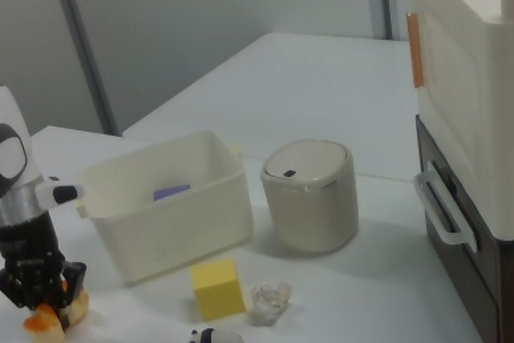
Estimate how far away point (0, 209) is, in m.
1.048
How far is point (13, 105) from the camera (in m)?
1.040
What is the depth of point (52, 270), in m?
1.114
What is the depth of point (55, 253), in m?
1.113
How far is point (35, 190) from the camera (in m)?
1.066
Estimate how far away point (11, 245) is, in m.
1.075
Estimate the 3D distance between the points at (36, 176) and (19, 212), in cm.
5.5
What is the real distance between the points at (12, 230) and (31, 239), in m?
0.026
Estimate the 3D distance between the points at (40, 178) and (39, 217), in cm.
5.7
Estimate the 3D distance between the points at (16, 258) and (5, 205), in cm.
7.9
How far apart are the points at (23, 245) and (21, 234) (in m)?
0.015
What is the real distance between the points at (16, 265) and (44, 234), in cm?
6.9
